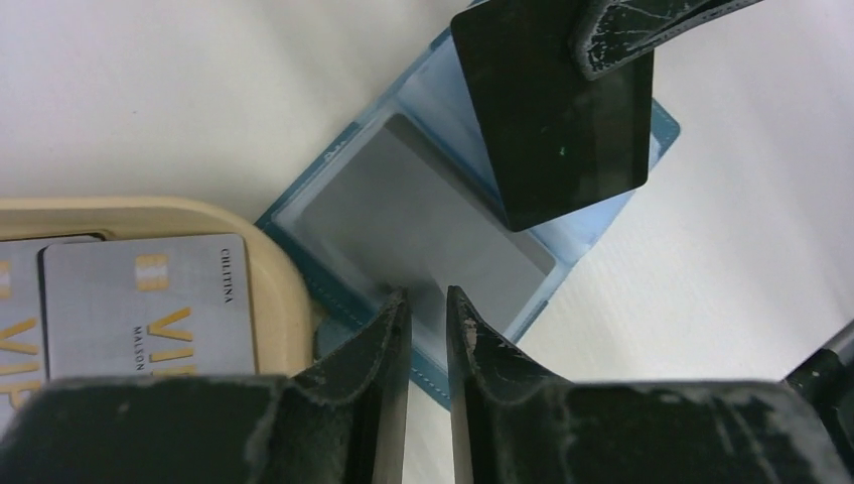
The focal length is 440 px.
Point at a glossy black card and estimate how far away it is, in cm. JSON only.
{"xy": [564, 123], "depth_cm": 13.3}
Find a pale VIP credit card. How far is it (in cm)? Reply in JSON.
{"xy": [146, 297], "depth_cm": 13.3}
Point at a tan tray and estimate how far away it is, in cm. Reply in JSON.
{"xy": [129, 217], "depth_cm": 12.3}
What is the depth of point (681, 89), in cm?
20.2
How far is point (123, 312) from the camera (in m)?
0.13
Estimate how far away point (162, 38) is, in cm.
15.1
